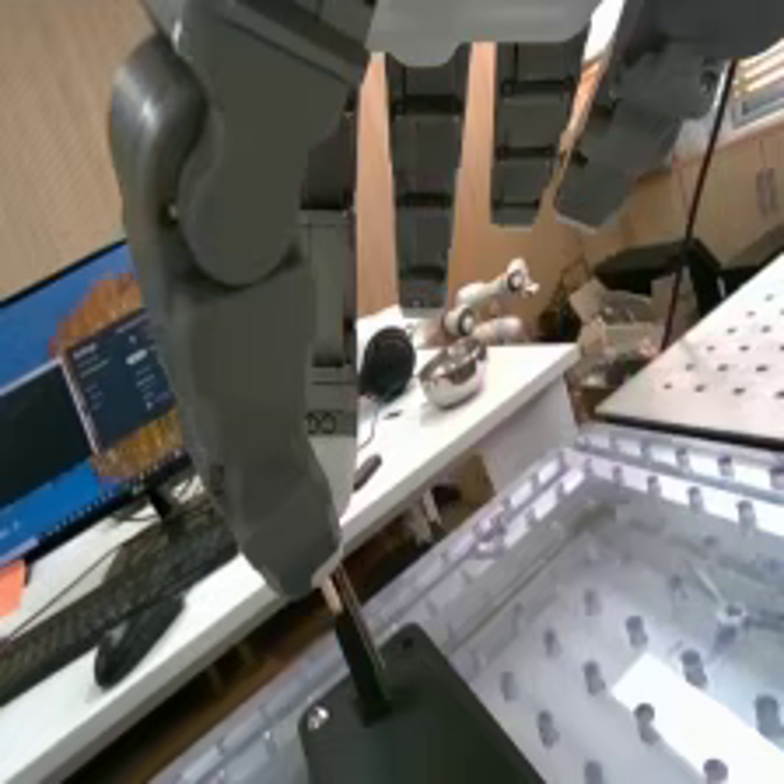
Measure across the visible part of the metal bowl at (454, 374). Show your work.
Physical size ≈ 10.3 cm
Opposite edges: (423, 390), (486, 358)
Apparent size = √((486 - 423)² + (390 - 358)²) = 71 px
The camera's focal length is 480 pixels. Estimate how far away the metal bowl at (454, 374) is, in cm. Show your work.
Depth = focal length × physical size / apparent size = 480 × 10.3 / 71 = 69.6 cm
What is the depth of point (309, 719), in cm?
22.7
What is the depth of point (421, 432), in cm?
70.8
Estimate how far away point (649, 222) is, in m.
2.718
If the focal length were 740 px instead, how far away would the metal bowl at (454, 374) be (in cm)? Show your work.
Depth = focal length × physical size / apparent size = 740 × 10.3 / 71 = 107.4 cm
